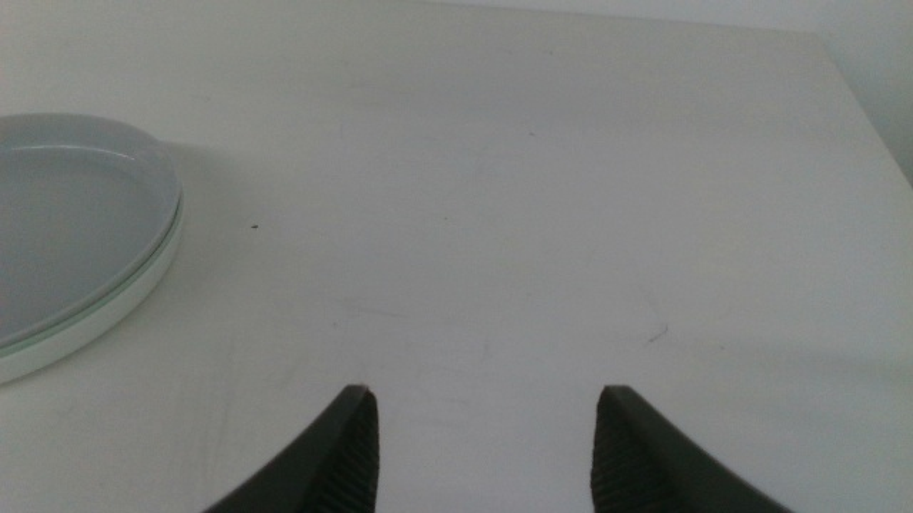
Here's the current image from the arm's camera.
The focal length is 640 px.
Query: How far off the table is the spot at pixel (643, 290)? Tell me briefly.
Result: Its height is 0.000 metres.
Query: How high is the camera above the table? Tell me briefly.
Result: It's 0.218 metres up.
